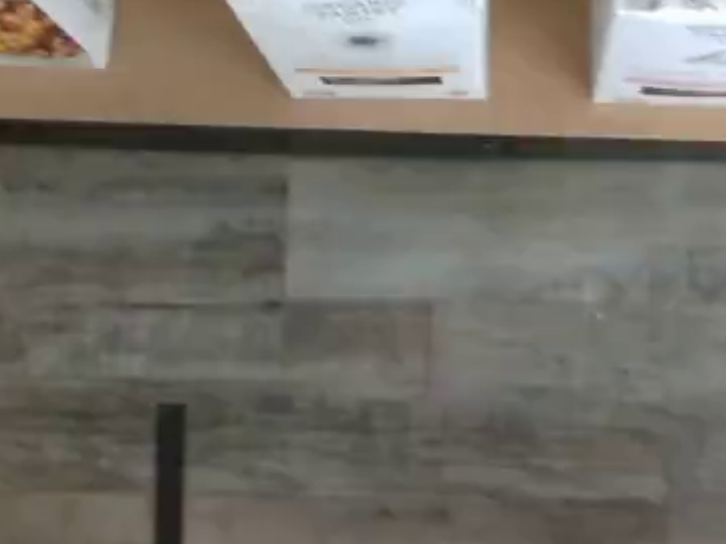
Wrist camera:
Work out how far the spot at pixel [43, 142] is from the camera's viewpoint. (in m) 0.837 m.
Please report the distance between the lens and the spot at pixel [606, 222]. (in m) 0.782 m.
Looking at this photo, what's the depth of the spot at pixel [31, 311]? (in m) 0.823 m.
